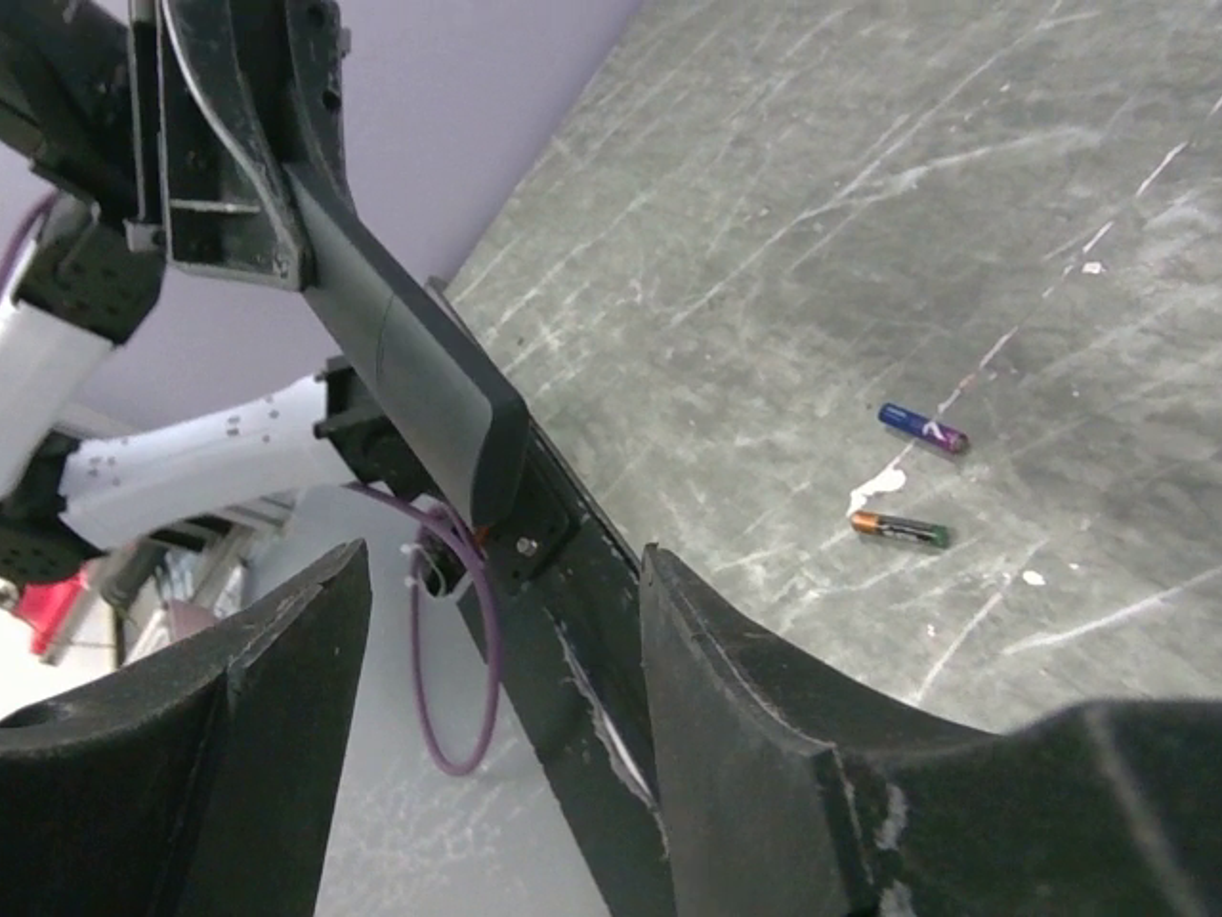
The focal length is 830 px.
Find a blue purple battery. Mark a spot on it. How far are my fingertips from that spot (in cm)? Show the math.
Where the fingertips would meet: pixel (502, 559), depth: about 14.9 cm
Blue purple battery: pixel (898, 419), depth: about 39.7 cm
Ahead = object depth - fingertip depth = 39.7 - 14.9 = 24.8 cm
Right of the fingertips: about 18.1 cm
Down from the fingertips: about -3.6 cm
Total distance = sqrt(ahead^2 + right^2 + down^2) = sqrt(24.8^2 + 18.1^2 + (-3.6)^2) = 30.9 cm
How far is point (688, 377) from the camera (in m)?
0.525
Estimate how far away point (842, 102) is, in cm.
51.3
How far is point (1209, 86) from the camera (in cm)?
35.5
